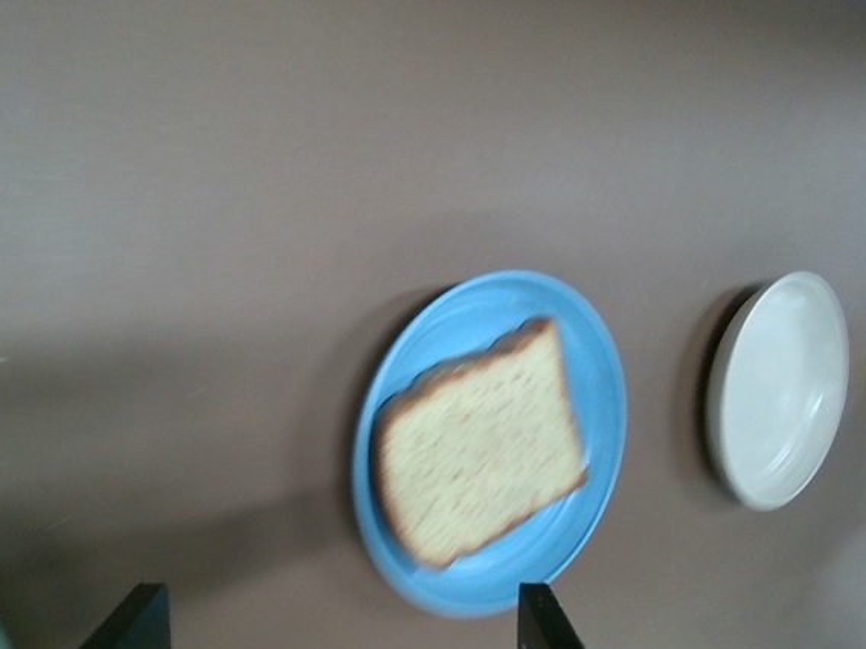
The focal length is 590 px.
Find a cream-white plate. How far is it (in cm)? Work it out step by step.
Location: (779, 377)
Edges: (748, 505), (806, 272)
Apparent size = sqrt((806 - 748)**2 + (505 - 272)**2) = 240 px
Actual size ~ 20.5 cm
Distance = focal length * actual size / apparent size = 590 * 20.5 / 240 = 50.4 cm
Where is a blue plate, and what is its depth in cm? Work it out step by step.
Location: (488, 305)
Edges: (446, 614), (532, 273)
Apparent size = sqrt((532 - 446)**2 + (614 - 273)**2) = 352 px
Actual size ~ 20.4 cm
Distance = focal length * actual size / apparent size = 590 * 20.4 / 352 = 34.2 cm
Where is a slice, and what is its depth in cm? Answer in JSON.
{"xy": [477, 445], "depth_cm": 34.0}
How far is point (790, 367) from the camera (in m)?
0.534
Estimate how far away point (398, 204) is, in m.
0.318
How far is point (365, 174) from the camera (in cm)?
30.6
